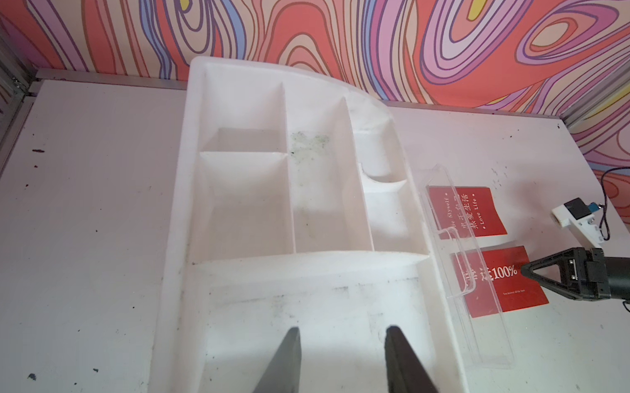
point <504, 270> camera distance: 18.2 in.
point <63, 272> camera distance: 14.5 in.
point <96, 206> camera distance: 16.0 in.
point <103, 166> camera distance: 17.0 in.
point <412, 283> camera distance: 8.3 in.
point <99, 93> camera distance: 19.0 in.
